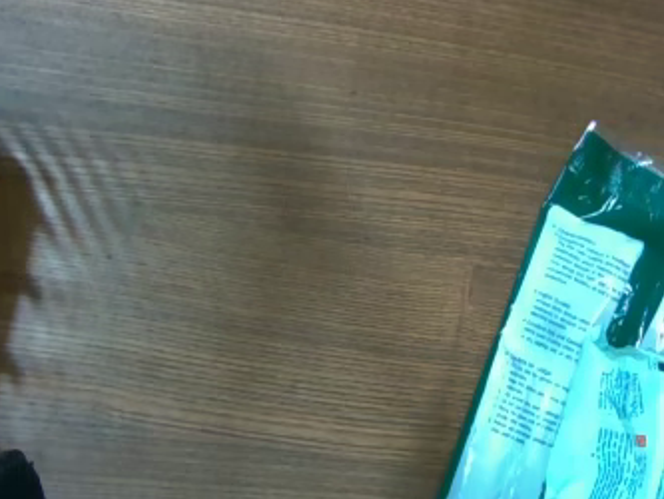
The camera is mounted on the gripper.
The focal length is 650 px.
If the package located at [651, 258] were pushed directly away from the centre of the photo, which way would it move in the image, right or left?
(a) left
(b) right
(b) right
Would packing the package located at [651, 258] away shrink the tally of items left of the gripper in the camera's view?
(a) yes
(b) no
(b) no
